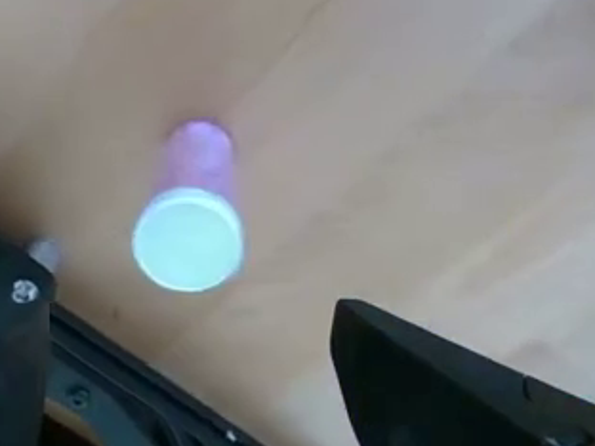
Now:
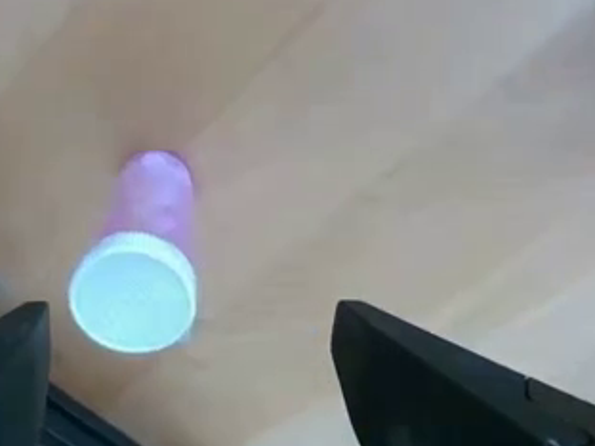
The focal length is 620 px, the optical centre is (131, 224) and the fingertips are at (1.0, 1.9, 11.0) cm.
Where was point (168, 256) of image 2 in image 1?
[218, 206]
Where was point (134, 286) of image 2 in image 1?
[189, 231]
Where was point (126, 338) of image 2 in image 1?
[183, 278]
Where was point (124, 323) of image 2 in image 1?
[181, 264]
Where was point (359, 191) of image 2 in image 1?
[382, 151]
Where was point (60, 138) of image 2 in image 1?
[114, 111]
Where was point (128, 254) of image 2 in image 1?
[183, 205]
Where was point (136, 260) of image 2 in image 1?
[190, 209]
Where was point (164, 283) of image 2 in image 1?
[215, 227]
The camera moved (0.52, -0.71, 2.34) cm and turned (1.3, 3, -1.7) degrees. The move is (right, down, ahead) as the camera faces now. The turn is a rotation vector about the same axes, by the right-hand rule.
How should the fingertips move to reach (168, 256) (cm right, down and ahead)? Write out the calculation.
Match in image 1: (218, 206)
Lens distortion: small
Without the rotation = (218, 206) rotated by (-1.3, -3, 1.7) degrees = (185, 222)
Disparity in y = 222 - 256 = -34 px
Pixels from centre = 222 - 224 = -2 px
Depth = (focal length * move down - pixels from centre * move ahead) / disparity = (620 * (-0.71) - (-2) * 2.34) / (-34) = (-440.2 - (-4.68)) / (-34) = -435.52 / (-34) = 12.8 cm
Right of the camera = (x - centre x) * depth / focal length = (168 - 131) * 12.8 / 620 = 0.8 cm
Down from the camera = (y - centre y) * depth / focal length = (256 - 224) * 12.8 / 620 = 0.7 cm
From the fingertips = (right, down, depth) - fingertips = (0.8, 0.7, 12.8) - (1.0, 1.9, 11.0) = (-0.2, -1.2, 1.8) cm
Would the fingertips close on that exact spot? no
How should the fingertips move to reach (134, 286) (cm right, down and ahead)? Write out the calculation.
Match in image 1: (189, 231)
Lens distortion: small
Without the rotation = (189, 231) rotated by (-1.3, -3, 1.7) degrees = (156, 246)
Disparity in y = 246 - 286 = -40 px
Pixels from centre = 246 - 224 = 22 px
Depth = (focal length * move down - pixels from centre * move ahead) / disparity = (620 * (-0.71) - 22 * 2.34) / (-40) = (-440.2 - 51.48) / (-40) = -491.68 / (-40) = 12.3 cm
Right of the camera = (x - centre x) * depth / focal length = (134 - 131) * 12.3 / 620 = 0.1 cm
Down from the camera = (y - centre y) * depth / focal length = (286 - 224) * 12.3 / 620 = 1.2 cm
From the fingertips = (right, down, depth) - fingertips = (0.1, 1.2, 12.3) - (1.0, 1.9, 11.0) = (-0.9, -0.7, 1.3) cm
Would the fingertips close on that exact spot? maybe
